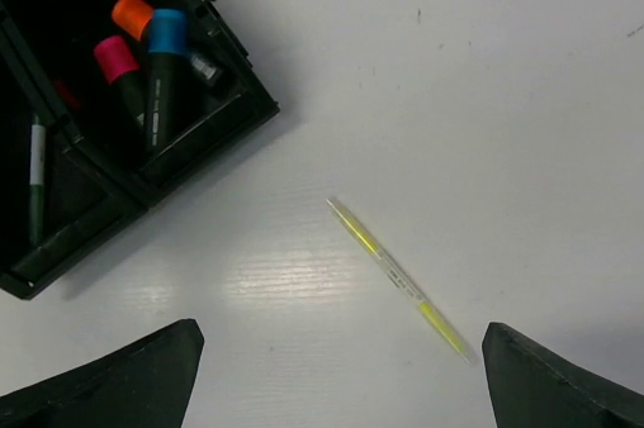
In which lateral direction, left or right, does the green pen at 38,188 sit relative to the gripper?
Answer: left
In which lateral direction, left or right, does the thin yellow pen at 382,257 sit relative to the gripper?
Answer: right
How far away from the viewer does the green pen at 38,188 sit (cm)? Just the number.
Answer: 39.3
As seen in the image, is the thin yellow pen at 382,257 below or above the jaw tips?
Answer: above
